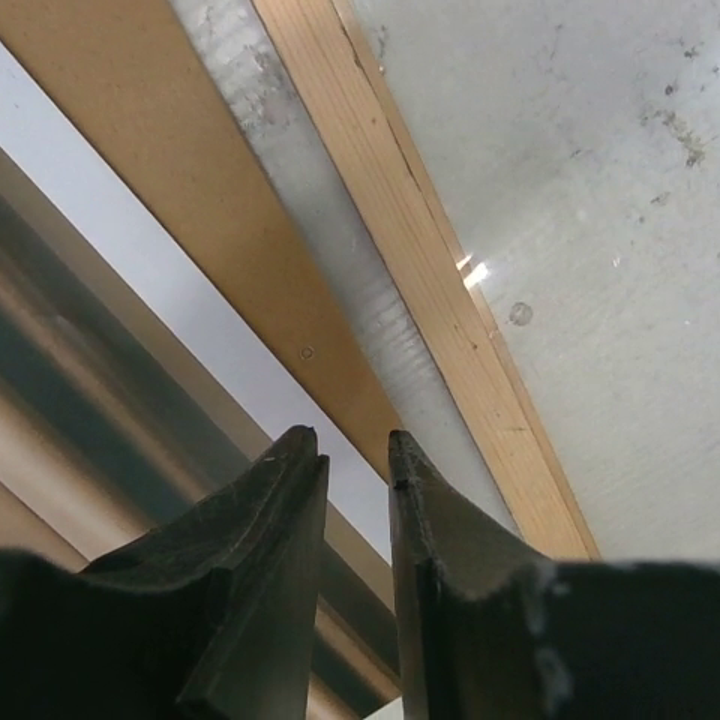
How far is it, along the gripper's heading, from the fingertips to the backing sheet at [147, 165]? Answer in a sentence. Answer: That'd be 5.2 cm.
Which way must you shift to be aligned with the backing sheet at [147, 165]: left or right? Answer in a sentence. Answer: That's left.
